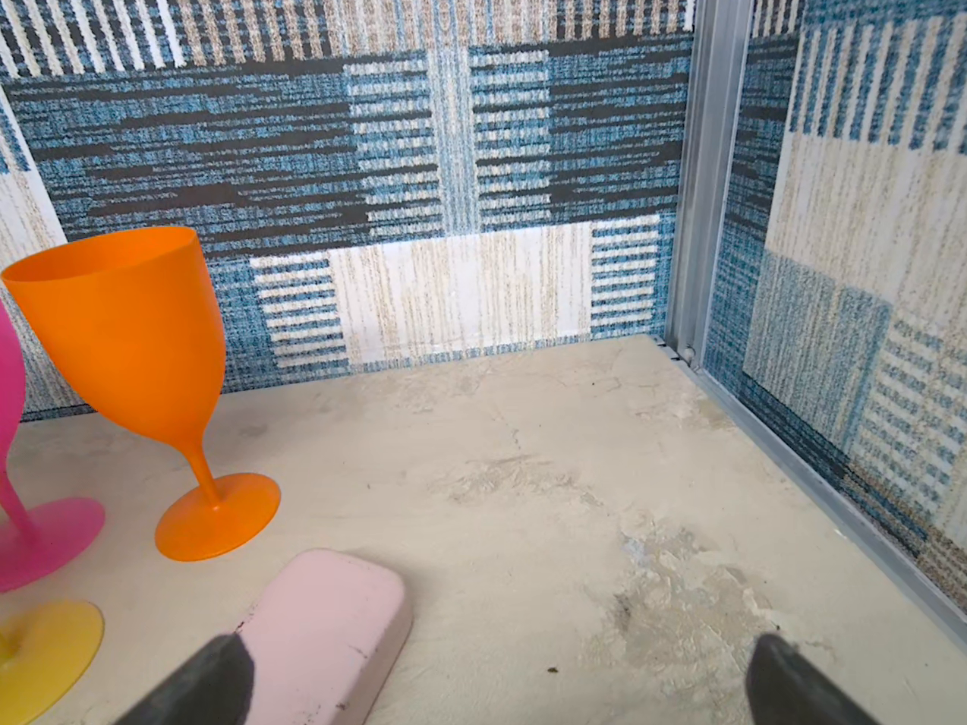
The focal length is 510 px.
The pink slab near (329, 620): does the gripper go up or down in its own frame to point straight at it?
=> down
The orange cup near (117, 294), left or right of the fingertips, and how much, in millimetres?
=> left by 174 mm
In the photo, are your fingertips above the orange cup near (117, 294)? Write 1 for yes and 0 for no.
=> 0
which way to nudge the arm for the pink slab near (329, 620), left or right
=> left
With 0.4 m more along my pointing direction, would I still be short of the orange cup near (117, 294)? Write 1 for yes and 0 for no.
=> 0
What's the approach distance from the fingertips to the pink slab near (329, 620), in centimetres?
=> 10.4 cm
